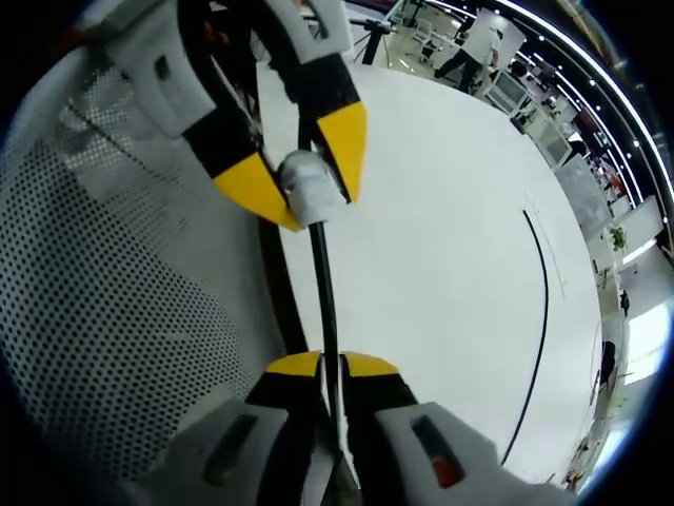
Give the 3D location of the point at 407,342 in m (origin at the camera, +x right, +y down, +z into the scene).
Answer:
(0.069, 0.085, 0.199)

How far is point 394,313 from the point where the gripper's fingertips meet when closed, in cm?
9.7

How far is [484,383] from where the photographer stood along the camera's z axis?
7.77 inches

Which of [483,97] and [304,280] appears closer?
[304,280]

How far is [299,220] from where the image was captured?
8.3 cm

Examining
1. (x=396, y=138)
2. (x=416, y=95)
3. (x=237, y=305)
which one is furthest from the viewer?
(x=416, y=95)

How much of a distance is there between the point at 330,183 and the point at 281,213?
23 mm

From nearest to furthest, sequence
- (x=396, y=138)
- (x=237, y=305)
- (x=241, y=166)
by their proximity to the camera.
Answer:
(x=241, y=166) → (x=237, y=305) → (x=396, y=138)

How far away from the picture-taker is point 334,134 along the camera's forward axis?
2.85 inches

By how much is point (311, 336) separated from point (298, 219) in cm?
13.1

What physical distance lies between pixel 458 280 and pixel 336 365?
7.95 inches

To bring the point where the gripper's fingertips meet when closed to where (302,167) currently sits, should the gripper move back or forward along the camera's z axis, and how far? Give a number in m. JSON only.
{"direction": "back", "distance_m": 0.048}

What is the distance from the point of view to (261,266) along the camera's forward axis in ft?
0.653

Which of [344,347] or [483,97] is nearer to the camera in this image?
[344,347]

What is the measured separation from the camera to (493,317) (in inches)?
9.13

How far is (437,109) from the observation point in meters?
0.404

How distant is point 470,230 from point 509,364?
205 millimetres

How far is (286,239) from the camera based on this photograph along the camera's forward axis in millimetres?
209

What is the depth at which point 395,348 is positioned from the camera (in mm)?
195

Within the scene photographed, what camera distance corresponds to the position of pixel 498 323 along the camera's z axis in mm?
232

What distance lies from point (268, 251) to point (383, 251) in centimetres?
11.7

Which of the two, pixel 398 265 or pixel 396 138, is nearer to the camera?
pixel 398 265

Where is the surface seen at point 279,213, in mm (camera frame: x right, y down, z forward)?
(-23, -17, 86)

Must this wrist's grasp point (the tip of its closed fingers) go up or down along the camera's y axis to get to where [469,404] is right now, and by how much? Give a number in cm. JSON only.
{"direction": "down", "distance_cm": 11.4}

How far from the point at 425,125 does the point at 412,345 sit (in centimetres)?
38.3

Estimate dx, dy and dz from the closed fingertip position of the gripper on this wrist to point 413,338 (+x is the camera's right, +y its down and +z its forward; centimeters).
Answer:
(7.3, 2.1, 7.6)

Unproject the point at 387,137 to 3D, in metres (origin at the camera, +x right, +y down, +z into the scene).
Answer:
(0.078, -0.182, 0.303)
